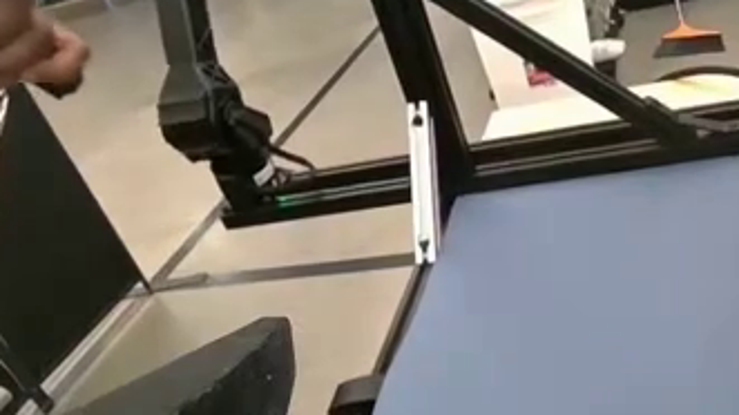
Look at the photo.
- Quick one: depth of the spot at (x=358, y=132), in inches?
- 121.7 inches
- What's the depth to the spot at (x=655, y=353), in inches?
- 17.6 inches
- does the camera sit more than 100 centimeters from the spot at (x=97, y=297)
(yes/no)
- Yes
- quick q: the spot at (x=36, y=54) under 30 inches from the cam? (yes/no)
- Yes
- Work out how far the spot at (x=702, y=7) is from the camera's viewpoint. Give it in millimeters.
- 2972 millimeters
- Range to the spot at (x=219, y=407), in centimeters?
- 8.6 centimeters
